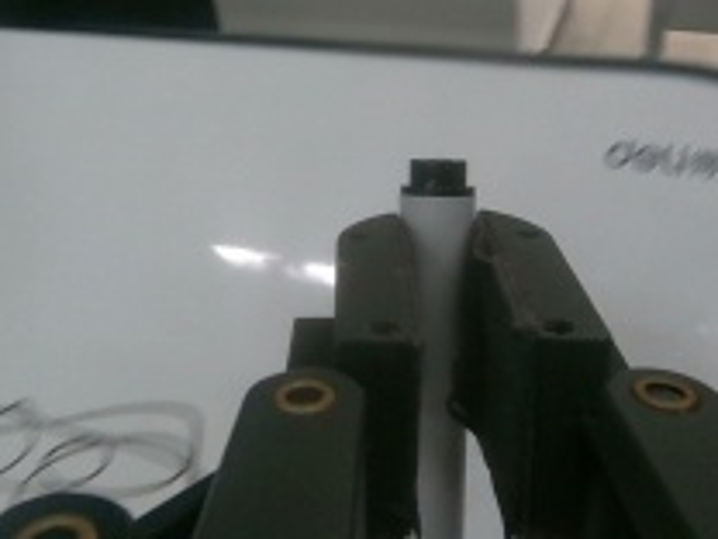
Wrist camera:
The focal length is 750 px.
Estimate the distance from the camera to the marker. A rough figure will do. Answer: Roughly 10 cm.
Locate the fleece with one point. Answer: I can't find the fleece in this picture.
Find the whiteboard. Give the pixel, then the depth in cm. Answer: (x=298, y=253), 19 cm
